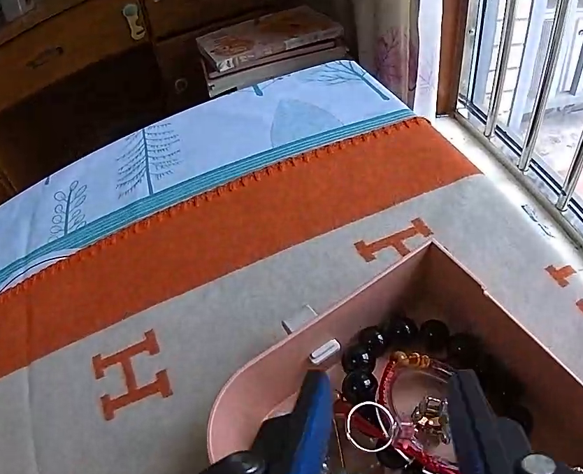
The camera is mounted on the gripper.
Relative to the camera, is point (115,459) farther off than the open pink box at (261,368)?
yes

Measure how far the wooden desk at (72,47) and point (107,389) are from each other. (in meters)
0.886 meters

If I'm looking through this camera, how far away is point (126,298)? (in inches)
10.3 inches

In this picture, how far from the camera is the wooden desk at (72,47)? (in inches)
32.3 inches

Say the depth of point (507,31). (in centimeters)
64.1 centimeters

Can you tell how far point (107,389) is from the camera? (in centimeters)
22.2 centimeters

